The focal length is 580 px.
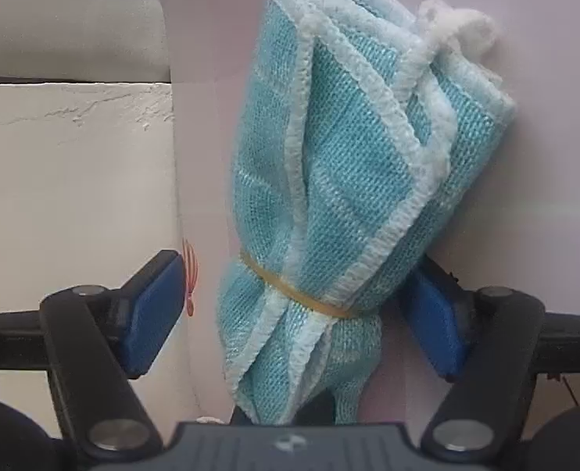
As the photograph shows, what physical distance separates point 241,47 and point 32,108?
9.7cm

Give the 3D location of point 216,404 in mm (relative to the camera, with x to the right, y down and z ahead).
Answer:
(-35, 83, 275)

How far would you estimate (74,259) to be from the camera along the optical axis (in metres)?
0.248

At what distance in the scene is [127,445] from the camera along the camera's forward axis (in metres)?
0.060

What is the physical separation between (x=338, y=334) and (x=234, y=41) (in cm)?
13.3

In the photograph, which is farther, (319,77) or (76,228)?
(76,228)

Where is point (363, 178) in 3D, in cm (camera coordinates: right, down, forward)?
(1.4, -1.1, 11.1)

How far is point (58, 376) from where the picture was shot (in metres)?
0.072

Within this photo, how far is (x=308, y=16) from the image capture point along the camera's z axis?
4.04 inches

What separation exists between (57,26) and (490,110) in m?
0.200

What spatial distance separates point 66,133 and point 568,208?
205 millimetres

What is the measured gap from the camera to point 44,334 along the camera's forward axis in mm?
82

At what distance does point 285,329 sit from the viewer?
0.424 ft

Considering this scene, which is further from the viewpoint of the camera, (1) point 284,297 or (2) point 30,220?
(2) point 30,220

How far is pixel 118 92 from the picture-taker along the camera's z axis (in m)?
0.252

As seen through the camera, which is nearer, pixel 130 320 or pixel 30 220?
pixel 130 320

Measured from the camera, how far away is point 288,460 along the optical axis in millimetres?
58
